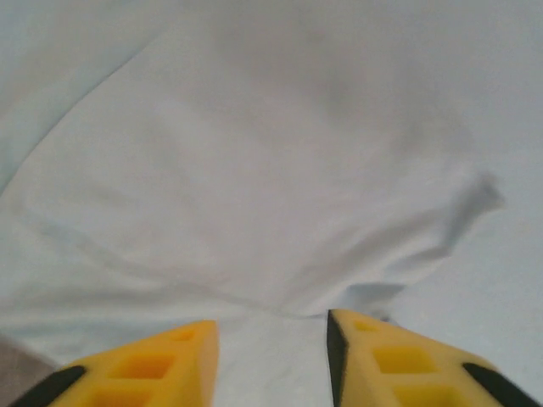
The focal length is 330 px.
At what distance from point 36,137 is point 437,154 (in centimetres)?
21.0

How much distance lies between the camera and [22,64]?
0.561 ft

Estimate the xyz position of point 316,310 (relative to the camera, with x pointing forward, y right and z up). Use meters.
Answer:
(0.188, 0.028, -0.060)

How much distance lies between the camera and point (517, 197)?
165 mm

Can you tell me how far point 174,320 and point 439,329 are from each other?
152mm

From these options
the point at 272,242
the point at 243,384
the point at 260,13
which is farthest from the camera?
the point at 243,384

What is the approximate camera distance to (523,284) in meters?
0.17

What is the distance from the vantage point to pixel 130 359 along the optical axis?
2.69 inches

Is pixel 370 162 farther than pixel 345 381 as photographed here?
Yes

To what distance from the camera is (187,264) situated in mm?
188

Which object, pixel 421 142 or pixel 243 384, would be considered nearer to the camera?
pixel 421 142

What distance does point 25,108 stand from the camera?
6.93 inches

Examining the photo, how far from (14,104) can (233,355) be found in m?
0.18

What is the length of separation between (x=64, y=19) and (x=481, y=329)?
0.893 feet

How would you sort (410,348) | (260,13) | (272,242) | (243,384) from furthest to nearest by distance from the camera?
(243,384)
(272,242)
(260,13)
(410,348)

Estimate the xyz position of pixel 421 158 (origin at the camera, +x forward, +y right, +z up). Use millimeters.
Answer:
(165, 76, 22)

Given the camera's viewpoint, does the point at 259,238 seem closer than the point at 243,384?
Yes

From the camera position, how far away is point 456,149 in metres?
0.16

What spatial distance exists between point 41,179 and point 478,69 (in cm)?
23.1

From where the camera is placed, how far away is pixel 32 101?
175 millimetres

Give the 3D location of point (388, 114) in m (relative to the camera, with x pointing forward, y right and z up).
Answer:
(0.161, 0.059, 0.044)

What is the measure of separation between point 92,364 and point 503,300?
19.7cm

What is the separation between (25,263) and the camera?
7.76 inches
